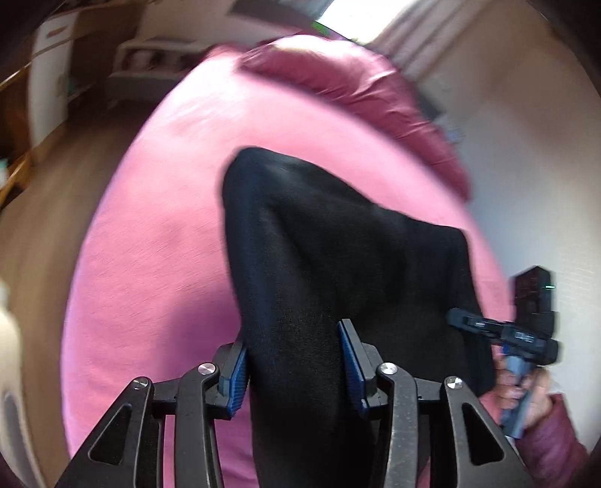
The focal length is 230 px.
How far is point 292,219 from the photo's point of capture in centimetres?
14.1

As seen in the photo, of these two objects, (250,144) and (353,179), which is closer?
(250,144)

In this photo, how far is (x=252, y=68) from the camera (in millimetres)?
587

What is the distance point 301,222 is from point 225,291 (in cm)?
10.6

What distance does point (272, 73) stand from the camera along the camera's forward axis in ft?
2.02

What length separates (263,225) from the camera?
0.13 metres

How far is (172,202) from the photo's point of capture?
22.9cm

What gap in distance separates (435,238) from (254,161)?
0.707 feet

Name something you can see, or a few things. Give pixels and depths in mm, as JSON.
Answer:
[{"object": "rumpled darker pink quilt", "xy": [357, 86], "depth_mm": 716}, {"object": "pink bedspread", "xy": [158, 255], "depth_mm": 194}, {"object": "pants", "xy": [322, 262], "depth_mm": 144}]

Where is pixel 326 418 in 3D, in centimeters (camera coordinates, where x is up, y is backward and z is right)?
(-7.2, -8.8, 1.5)

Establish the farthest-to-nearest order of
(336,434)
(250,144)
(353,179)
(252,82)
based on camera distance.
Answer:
(252,82) > (353,179) > (250,144) > (336,434)

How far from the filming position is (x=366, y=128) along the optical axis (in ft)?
2.60

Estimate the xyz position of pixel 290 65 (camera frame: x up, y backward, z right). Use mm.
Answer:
(703, -604, -16)

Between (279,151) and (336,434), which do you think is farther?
(279,151)

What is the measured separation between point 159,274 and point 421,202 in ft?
2.24

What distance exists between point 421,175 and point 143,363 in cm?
107.5

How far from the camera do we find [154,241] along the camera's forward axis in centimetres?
19.8

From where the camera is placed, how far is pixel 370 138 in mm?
725
